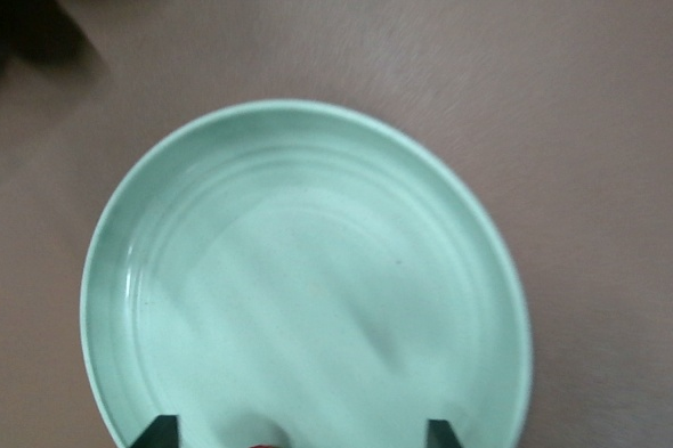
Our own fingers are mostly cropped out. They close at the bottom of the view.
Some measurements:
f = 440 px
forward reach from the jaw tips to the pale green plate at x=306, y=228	3.8cm
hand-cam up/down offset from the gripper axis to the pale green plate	8.1cm up
